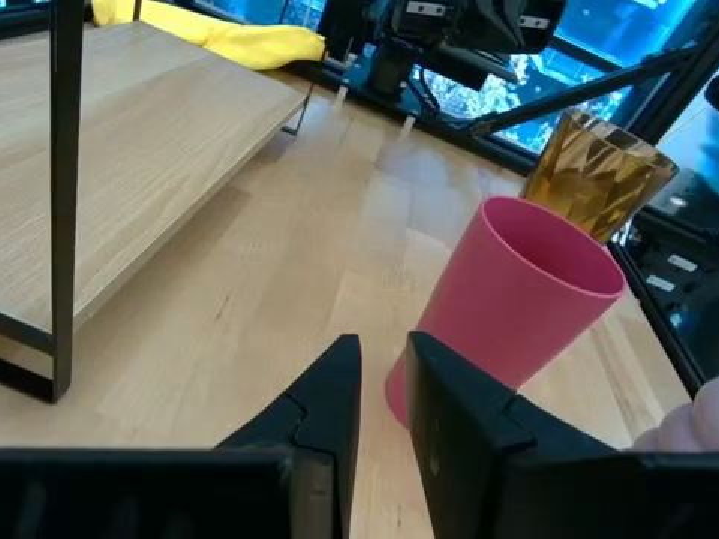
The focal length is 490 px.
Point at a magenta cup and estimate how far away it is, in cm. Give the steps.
Position in the image: (532, 283)
Edges: (454, 251), (581, 331)
Size in pixels = √((581 − 454)² + (331 − 251)²) = 150 px
True size ≈ 6.8 cm
Depth = focal length × true size / size in pixels = 490 × 6.8 / 150 = 22.2 cm
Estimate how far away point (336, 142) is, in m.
0.582
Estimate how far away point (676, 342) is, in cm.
49.4
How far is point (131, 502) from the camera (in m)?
0.035
